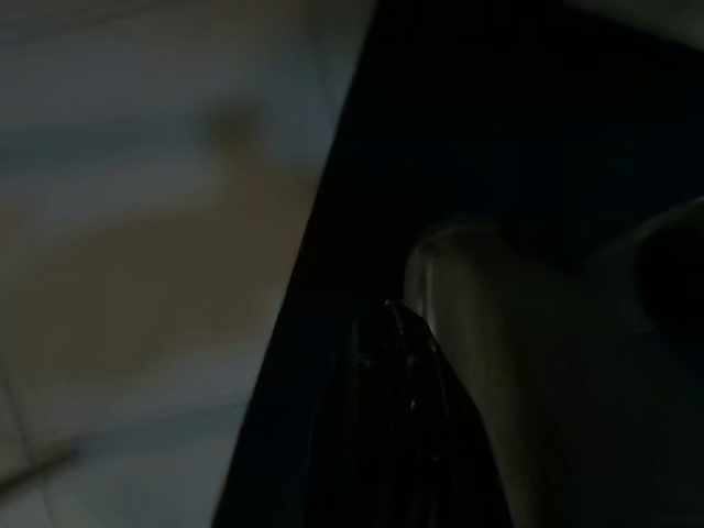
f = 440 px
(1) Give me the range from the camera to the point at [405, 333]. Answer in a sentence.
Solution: Along the camera's viewing axis, the point at [405, 333] is 9.9 cm out.
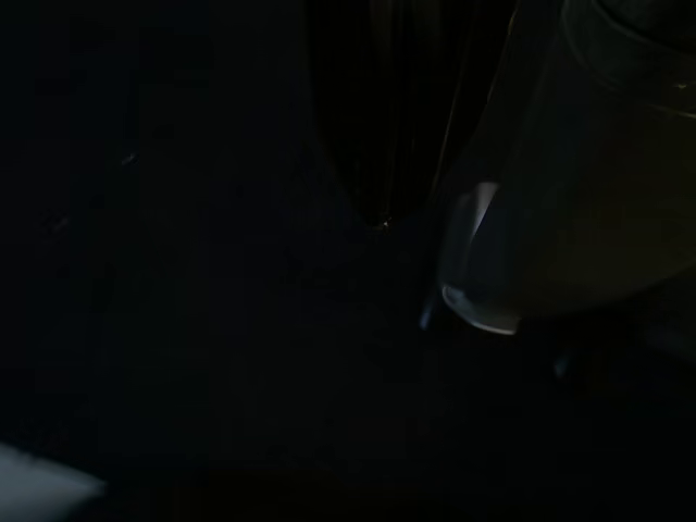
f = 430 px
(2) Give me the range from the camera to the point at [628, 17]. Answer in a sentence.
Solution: Along the camera's viewing axis, the point at [628, 17] is 11.8 cm out.
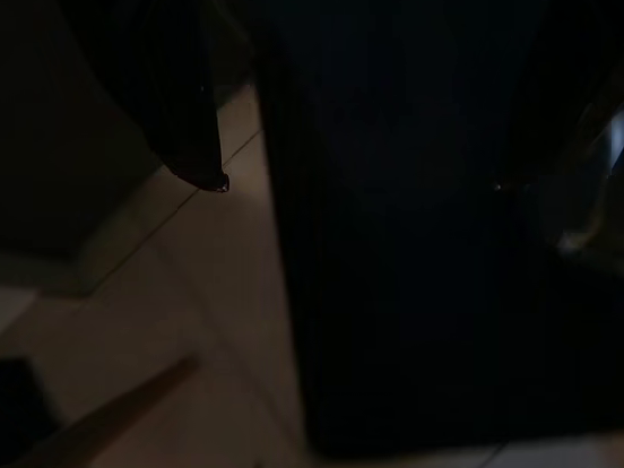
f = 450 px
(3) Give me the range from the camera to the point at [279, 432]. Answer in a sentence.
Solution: Along the camera's viewing axis, the point at [279, 432] is 64.2 cm out.
